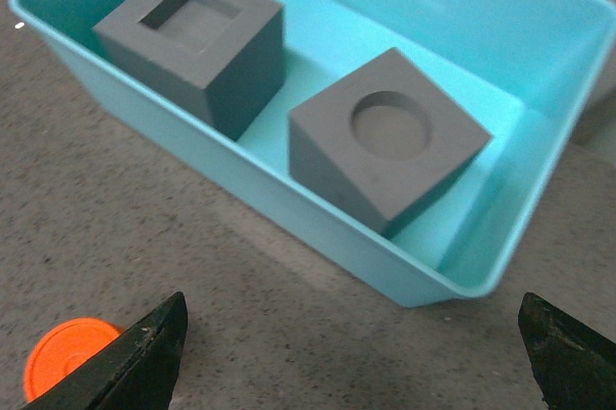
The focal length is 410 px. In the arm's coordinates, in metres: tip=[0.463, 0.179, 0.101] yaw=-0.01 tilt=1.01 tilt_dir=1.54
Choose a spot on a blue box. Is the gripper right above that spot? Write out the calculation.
Blue box: at (513, 40)
Where the gripper would land: (310, 379)
Error right in the picture ~ 0.154 m
Error up in the picture ~ 0.245 m
Picture right, in the arm's axes = (cos(yaw), sin(yaw)) = (cos(-0.01), sin(-0.01)) = (1.000, -0.010)
Picture up, in the arm's axes = (-sin(yaw), cos(yaw)) = (0.010, 1.000)
Move = error right * picture right + error up * picture up = 0.154 * (1.000, -0.010) + 0.245 * (0.010, 1.000) = (0.156, 0.243) m
New position = tip + move = (0.463, 0.179) + (0.156, 0.243) = (0.619, 0.422) m
Length of the move = sqrt(0.156**2 + 0.243**2) = 0.289 m
Lined up (within 0.02 m)? 0.289 >= 0.02, so no
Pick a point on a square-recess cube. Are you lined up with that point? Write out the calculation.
Square-recess cube: at (196, 35)
Where the gripper would land: (310, 379)
Error right in the picture ~ -0.086 m
Error up in the picture ~ 0.211 m
Picture right, in the arm's axes = (cos(yaw), sin(yaw)) = (cos(-0.01), sin(-0.01)) = (1.000, -0.010)
Picture up, in the arm's axes = (-sin(yaw), cos(yaw)) = (0.010, 1.000)
Move = error right * picture right + error up * picture up = -0.086 * (1.000, -0.010) + 0.211 * (0.010, 1.000) = (-0.084, 0.212) m
New position = tip + move = (0.463, 0.179) + (-0.084, 0.212) = (0.379, 0.391) m
Length of the move = sqrt((-0.084)**2 + 0.212**2) = 0.228 m
Lined up (within 0.02 m)? 0.228 >= 0.02, so no
